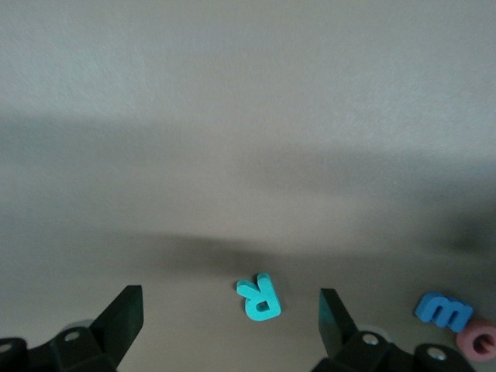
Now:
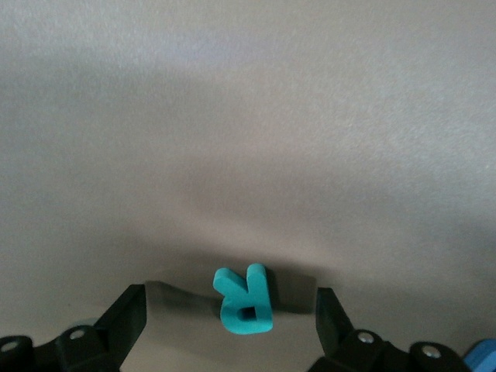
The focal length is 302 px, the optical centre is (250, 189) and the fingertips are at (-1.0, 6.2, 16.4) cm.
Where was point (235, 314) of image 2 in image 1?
[255, 307]
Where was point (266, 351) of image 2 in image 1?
[280, 329]
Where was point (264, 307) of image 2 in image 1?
[273, 300]
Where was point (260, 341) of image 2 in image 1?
[274, 323]
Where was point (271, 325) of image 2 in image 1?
[280, 310]
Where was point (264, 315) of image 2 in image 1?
[274, 304]
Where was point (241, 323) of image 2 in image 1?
[259, 313]
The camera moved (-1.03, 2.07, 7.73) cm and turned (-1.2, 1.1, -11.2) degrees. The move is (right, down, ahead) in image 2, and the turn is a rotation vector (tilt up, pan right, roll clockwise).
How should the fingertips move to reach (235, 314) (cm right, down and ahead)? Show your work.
In image 1: (255, 307)
Lens distortion: small
With the camera's turn undone = (255, 307) rotated by (1.2, -1.1, 11.2) degrees = (227, 298)
Disparity in y = 298 - 314 = -16 px
Pixels from centre = 298 - 189 = 109 px
Depth = (focal length × move down - pixels from centre × move ahead) / disparity = (302 × 2.07 - 109 × 7.73) / (-16) = (625.14 - 842.57) / (-16) = -217.43 / (-16) = 13.6 cm
Right of the camera = (x - centre x) × depth / focal length = (235 - 250) × 13.6 / 302 = -0.7 cm
Down from the camera = (y - centre y) × depth / focal length = (314 - 189) × 13.6 / 302 = 5.6 cm
From the fingertips = (right, down, depth) - fingertips = (-0.7, 5.6, 13.6) - (-1.0, 6.2, 16.4) = (0.3, -0.6, -2.8) cm
Between the fingers? maybe
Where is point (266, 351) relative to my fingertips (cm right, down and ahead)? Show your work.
In image 1: (280, 329)
Lens distortion: small
With the camera's turn undone = (280, 329) rotated by (1.2, -1.1, 11.2) degrees = (247, 324)
Disparity in y = 324 - 351 = -27 px
Pixels from centre = 324 - 189 = 135 px
Depth = (focal length × move down - pixels from centre × move ahead) / disparity = (302 × 2.07 - 135 × 7.73) / (-27) = (625.14 - 1043.55) / (-27) = -418.41 / (-27) = 15.5 cm
Right of the camera = (x - centre x) × depth / focal length = (266 - 250) × 15.5 / 302 = 0.8 cm
Down from the camera = (y - centre y) × depth / focal length = (351 - 189) × 15.5 / 302 = 8.3 cm
From the fingertips = (right, down, depth) - fingertips = (0.8, 8.3, 15.5) - (-1.0, 6.2, 16.4) = (1.8, 2.1, -0.9) cm
Between the fingers? no
